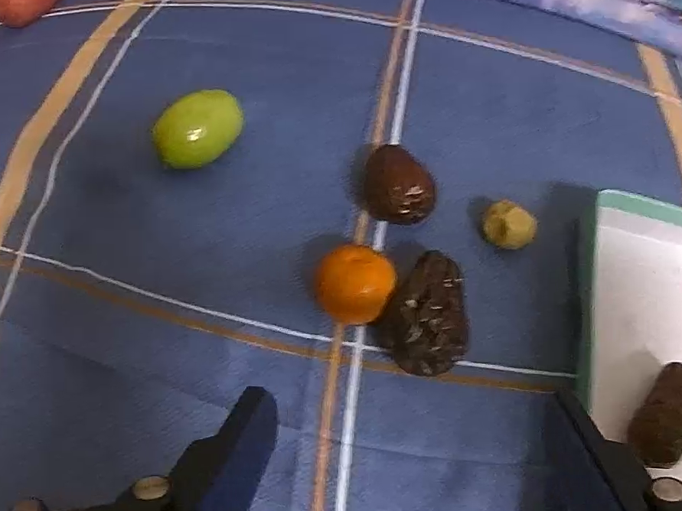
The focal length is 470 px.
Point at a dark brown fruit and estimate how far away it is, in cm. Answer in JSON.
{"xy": [399, 190], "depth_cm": 21.7}
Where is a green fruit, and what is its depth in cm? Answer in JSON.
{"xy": [199, 125], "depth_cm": 21.4}
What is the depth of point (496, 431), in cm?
20.1
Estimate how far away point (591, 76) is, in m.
0.304
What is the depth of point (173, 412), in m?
0.184
